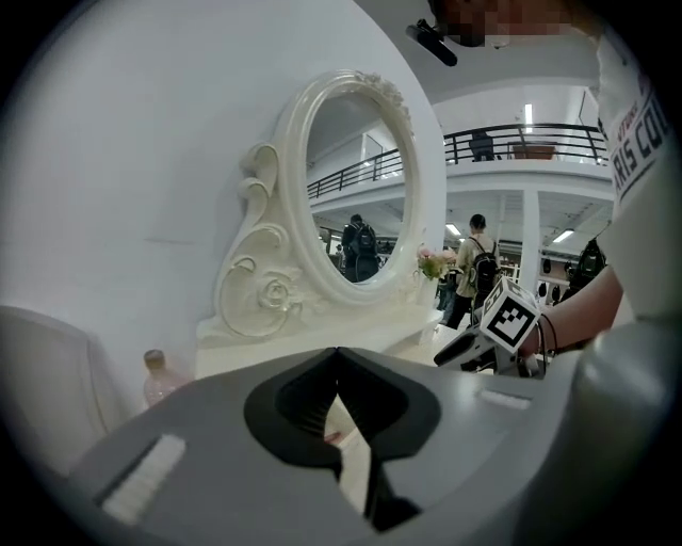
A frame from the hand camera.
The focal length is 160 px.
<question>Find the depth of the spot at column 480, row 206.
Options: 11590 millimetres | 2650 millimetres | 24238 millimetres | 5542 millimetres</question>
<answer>2650 millimetres</answer>
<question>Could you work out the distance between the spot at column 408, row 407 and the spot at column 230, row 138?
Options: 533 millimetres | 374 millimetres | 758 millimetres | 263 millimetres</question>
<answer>374 millimetres</answer>
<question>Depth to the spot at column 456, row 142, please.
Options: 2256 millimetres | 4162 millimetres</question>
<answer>2256 millimetres</answer>
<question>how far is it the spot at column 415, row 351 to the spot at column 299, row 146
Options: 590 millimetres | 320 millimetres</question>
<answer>590 millimetres</answer>
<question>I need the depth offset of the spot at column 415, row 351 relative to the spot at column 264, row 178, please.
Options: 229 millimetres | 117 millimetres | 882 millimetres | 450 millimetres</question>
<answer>229 millimetres</answer>
